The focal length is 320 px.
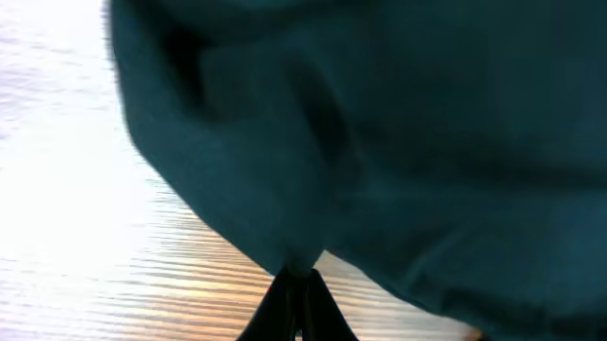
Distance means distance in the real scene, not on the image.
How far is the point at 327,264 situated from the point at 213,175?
3.47 inches

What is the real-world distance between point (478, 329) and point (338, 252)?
0.143 metres

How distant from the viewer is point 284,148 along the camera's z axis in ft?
0.508

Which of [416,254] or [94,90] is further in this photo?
[416,254]

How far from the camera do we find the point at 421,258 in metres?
0.196

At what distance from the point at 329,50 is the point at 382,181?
0.074 metres

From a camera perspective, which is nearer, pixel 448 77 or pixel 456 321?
pixel 448 77

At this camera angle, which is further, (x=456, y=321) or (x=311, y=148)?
(x=456, y=321)

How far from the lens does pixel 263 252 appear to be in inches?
6.96

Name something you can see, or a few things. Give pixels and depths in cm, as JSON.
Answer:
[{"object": "dark fabric", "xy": [380, 123], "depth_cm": 15.5}]

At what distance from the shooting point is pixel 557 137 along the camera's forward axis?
6.72 inches

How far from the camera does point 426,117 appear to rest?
15.6cm

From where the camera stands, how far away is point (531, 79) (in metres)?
0.154

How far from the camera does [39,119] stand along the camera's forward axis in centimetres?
13.1

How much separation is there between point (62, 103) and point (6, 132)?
28 millimetres

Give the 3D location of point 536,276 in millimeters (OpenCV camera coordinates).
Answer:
(157, 71, 211)

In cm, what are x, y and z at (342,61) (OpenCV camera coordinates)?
(1.7, -4.8, 13.9)

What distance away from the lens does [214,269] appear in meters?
0.180
